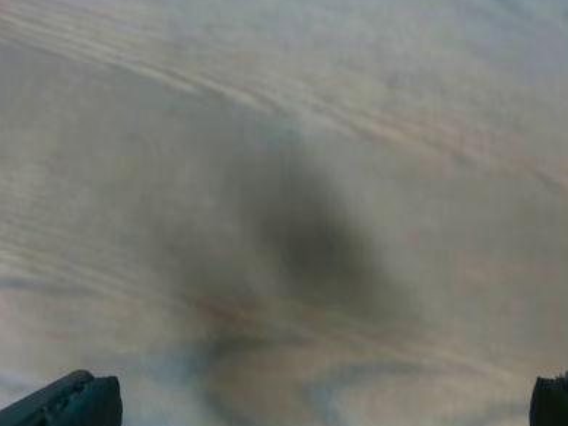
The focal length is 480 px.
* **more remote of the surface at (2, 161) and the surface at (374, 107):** The surface at (374, 107).
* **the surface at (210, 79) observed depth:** 16 in.
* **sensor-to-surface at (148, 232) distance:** 14 in.
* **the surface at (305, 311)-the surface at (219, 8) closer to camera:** The surface at (305, 311).
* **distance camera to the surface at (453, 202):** 15 in.
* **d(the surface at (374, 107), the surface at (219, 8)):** 7 in.
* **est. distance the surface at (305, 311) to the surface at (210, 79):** 8 in.
